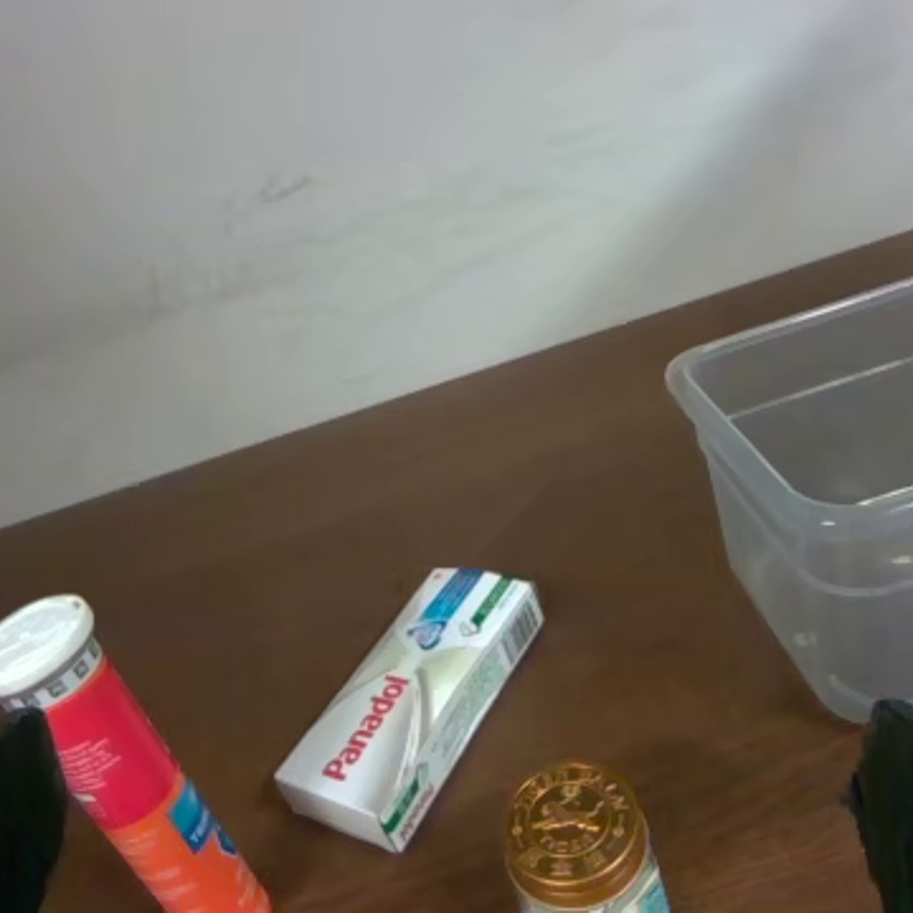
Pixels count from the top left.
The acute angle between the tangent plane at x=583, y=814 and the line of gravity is 88 degrees.
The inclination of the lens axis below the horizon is 28 degrees.
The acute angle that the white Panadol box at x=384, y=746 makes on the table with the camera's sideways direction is 56 degrees.
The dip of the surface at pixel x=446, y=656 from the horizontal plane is 9 degrees.
